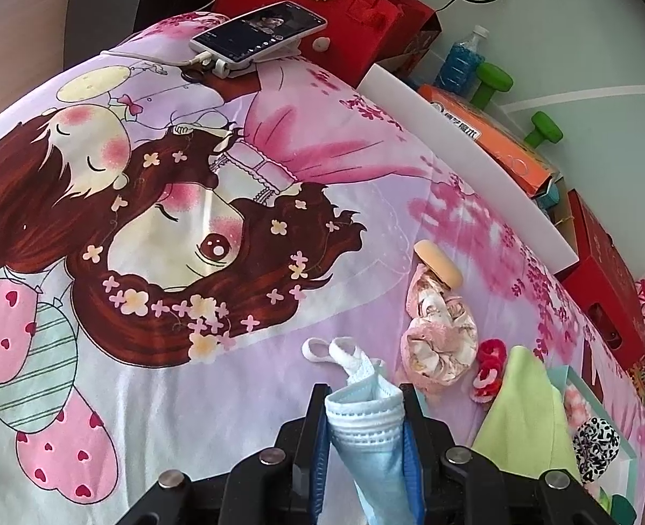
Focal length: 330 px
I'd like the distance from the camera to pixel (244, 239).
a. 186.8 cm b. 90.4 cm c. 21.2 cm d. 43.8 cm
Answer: c.
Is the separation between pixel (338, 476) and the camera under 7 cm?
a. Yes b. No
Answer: b.
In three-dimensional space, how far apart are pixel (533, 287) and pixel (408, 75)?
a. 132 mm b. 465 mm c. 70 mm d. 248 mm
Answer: b.
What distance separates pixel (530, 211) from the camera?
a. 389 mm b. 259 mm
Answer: a.
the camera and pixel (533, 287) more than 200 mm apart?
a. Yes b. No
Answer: a.
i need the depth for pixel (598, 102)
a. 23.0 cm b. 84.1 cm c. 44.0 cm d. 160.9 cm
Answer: c.
